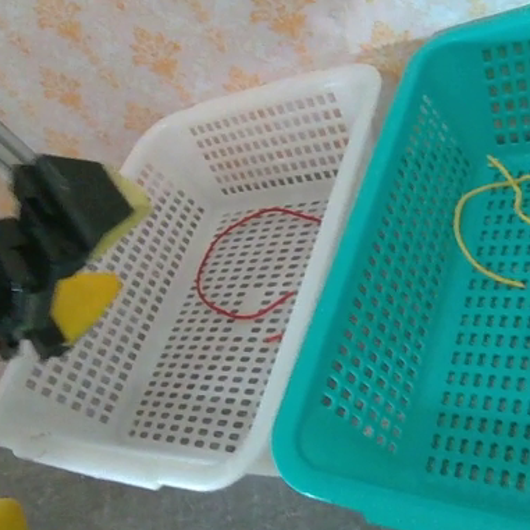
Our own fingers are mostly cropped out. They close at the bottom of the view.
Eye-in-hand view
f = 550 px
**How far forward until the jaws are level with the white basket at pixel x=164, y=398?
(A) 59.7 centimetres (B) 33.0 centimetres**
B

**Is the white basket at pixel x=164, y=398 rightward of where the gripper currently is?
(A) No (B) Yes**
A

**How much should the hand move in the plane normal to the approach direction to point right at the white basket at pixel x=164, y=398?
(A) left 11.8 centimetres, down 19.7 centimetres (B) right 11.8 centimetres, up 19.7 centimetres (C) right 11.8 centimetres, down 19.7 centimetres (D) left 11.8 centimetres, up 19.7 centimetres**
A

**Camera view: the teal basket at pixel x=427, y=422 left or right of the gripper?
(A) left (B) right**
B

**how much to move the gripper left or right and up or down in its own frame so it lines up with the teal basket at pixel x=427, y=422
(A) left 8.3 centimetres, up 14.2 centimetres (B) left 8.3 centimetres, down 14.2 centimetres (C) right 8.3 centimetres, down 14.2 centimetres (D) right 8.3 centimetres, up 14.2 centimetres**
C

